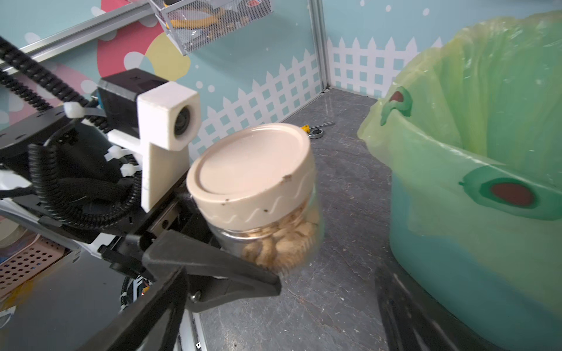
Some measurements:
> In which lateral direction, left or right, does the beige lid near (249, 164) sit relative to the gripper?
left
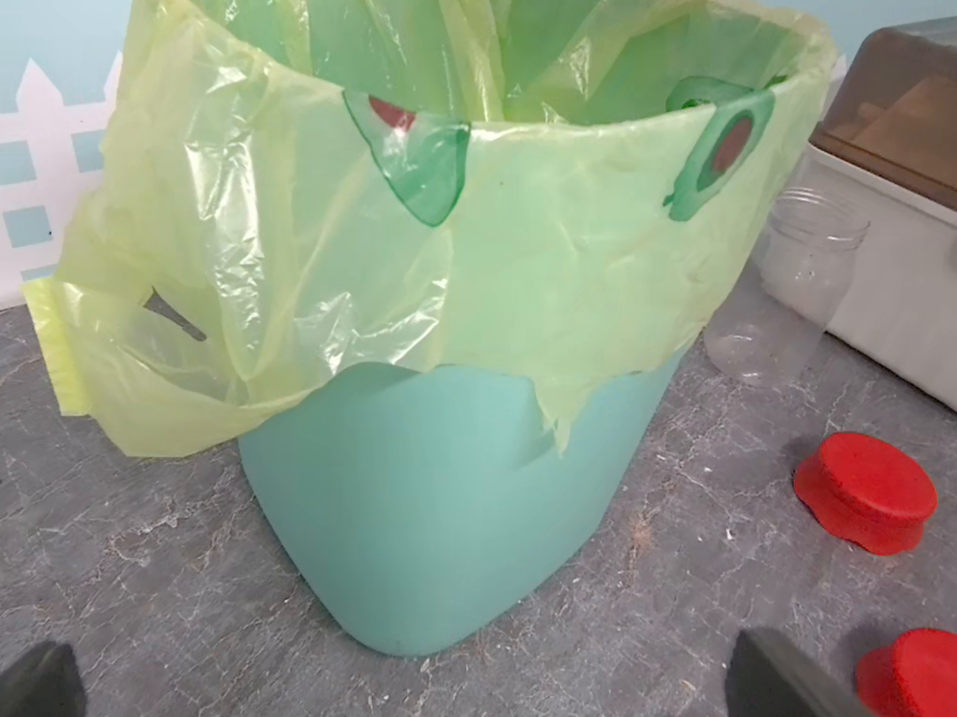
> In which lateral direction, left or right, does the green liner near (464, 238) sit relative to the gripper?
right
